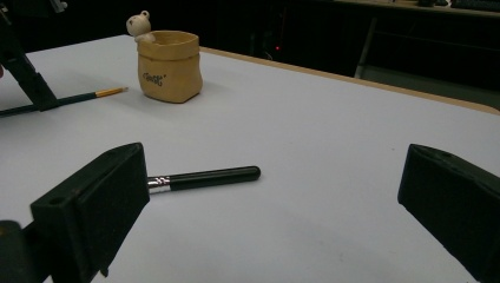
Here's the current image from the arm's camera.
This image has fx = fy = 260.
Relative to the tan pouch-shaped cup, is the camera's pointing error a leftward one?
No
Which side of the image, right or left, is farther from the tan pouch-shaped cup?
Right
